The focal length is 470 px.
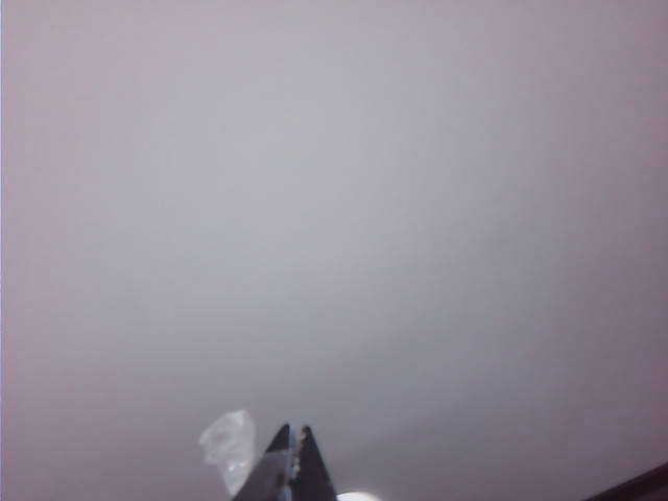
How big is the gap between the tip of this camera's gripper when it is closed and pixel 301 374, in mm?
613

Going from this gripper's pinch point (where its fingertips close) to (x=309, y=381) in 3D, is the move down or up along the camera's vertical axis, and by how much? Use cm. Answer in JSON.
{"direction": "down", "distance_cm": 15.7}

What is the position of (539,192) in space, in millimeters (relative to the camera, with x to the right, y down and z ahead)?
(266, -75, 636)

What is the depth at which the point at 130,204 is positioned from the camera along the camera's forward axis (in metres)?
0.583

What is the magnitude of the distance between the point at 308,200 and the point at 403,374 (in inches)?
11.82

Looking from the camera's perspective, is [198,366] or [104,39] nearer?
[104,39]

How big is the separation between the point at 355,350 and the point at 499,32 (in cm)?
45.1

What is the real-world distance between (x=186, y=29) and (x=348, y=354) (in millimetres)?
462

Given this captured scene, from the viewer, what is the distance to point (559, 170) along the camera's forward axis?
629 millimetres

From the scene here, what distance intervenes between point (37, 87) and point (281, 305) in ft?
1.254

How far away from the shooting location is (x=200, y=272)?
621 millimetres

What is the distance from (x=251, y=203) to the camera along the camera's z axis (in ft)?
1.959

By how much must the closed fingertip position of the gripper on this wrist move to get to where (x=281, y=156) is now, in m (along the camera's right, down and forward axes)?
(-0.063, -0.151, 0.487)

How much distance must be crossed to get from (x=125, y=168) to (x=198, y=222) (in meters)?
0.104

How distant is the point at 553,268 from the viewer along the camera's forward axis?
677 millimetres

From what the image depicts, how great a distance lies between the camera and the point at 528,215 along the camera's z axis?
646 millimetres

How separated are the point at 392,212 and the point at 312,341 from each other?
0.710 ft

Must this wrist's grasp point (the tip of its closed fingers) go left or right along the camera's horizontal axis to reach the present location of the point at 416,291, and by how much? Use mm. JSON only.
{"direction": "right", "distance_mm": 117}

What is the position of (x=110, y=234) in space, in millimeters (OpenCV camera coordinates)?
(-286, -18, 593)

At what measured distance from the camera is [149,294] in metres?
0.625

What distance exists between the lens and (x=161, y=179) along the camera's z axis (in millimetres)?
577

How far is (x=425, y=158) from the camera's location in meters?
0.603

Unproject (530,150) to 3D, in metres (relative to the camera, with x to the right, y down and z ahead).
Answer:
(0.246, -0.127, 0.616)
